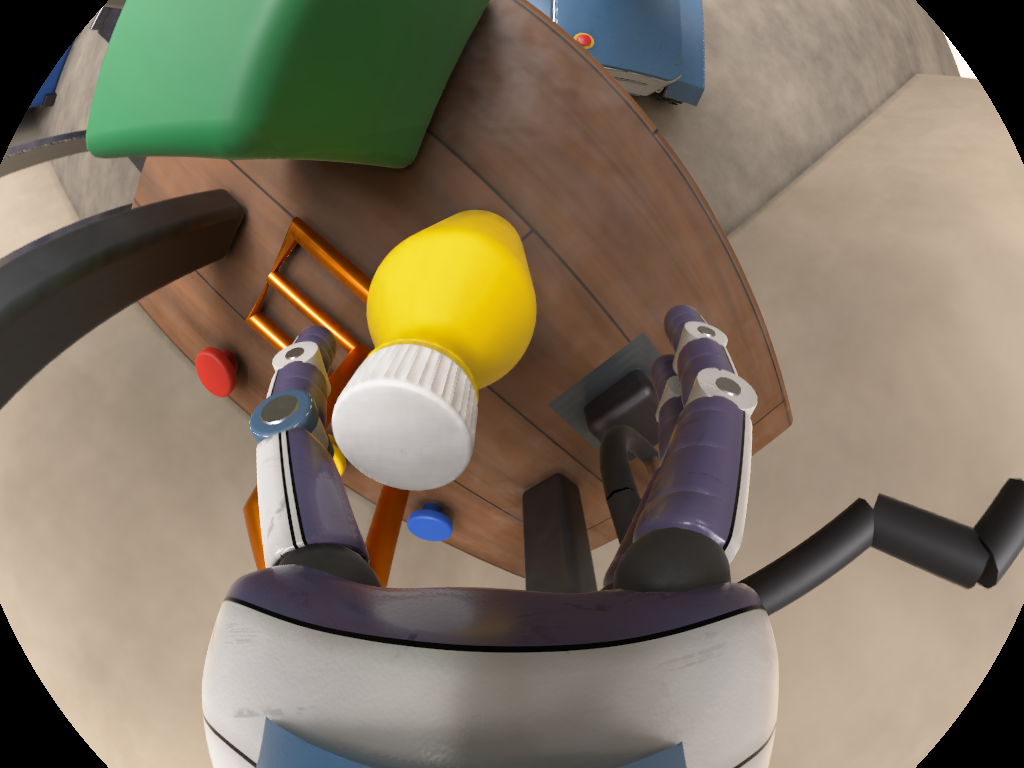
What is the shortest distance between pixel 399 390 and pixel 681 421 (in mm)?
60

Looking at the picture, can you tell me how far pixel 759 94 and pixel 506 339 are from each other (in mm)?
1431

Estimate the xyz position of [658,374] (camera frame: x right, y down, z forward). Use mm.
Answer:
(59, -4, 127)

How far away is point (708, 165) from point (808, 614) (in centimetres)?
121.2

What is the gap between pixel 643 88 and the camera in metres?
0.592

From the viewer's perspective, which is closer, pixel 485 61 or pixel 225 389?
pixel 485 61

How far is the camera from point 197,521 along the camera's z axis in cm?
85.9

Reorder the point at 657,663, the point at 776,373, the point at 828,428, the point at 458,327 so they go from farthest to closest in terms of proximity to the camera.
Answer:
the point at 828,428
the point at 776,373
the point at 458,327
the point at 657,663

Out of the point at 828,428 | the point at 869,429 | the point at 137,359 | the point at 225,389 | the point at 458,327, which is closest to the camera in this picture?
the point at 458,327

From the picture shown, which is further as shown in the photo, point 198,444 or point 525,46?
point 198,444

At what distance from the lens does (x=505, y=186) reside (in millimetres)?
208

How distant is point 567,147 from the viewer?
19.2 centimetres

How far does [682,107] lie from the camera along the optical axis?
0.713 meters

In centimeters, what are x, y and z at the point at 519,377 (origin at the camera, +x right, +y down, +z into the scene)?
(0.7, -0.6, 29.4)

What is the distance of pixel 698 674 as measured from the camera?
0.021 metres

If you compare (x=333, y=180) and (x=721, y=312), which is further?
(x=721, y=312)

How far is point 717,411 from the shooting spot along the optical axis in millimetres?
63

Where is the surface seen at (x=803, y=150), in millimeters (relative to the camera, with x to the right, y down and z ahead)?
(1122, -899, 710)

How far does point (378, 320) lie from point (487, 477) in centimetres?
29.2

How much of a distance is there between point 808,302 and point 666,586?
877 millimetres

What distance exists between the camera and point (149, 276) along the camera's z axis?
122mm

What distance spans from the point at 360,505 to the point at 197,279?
5.480ft

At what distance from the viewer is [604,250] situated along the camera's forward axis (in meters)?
0.234
